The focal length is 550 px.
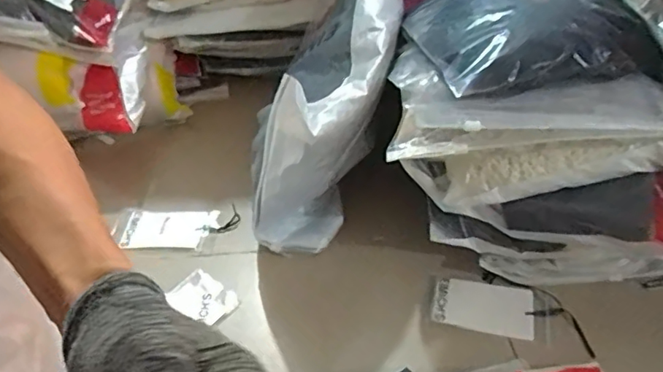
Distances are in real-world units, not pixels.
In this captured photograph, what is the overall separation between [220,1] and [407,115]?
0.55 m

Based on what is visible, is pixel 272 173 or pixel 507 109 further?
pixel 272 173

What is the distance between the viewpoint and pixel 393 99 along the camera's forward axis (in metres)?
0.69

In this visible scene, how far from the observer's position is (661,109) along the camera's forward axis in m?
0.50

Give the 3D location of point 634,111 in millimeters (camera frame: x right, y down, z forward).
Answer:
(261, -63, 485)

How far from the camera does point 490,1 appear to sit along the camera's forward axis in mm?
564

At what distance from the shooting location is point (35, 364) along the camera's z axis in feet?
1.10

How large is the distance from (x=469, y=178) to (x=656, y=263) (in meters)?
0.24

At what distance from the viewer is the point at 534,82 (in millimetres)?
492

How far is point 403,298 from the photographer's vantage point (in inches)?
23.80

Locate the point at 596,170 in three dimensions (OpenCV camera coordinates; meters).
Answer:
(0.249, -0.014, 0.527)

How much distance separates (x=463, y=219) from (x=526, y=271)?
0.10 meters

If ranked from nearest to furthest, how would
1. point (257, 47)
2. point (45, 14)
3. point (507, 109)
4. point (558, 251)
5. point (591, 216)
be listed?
point (507, 109) < point (591, 216) < point (558, 251) < point (45, 14) < point (257, 47)

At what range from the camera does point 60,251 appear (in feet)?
0.90

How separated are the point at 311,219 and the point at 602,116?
0.34 m

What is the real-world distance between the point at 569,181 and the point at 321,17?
493 mm

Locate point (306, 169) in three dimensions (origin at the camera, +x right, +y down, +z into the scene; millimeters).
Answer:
(-26, -16, 564)

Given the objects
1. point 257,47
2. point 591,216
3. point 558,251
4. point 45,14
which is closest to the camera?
point 591,216

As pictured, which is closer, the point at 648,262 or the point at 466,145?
the point at 466,145

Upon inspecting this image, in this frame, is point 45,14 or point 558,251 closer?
point 558,251

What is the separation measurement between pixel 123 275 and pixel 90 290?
0.02 m

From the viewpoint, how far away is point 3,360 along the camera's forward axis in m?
0.32

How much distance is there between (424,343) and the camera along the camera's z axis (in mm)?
553
